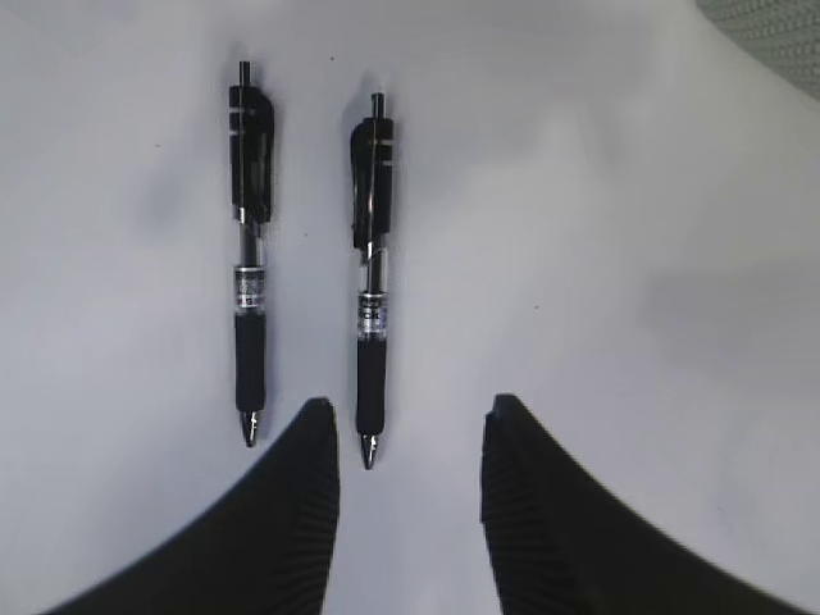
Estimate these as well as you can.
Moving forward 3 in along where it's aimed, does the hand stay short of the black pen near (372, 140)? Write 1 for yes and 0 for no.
1
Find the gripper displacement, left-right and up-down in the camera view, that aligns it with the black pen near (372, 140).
left: 0.4 in and up: 1.0 in
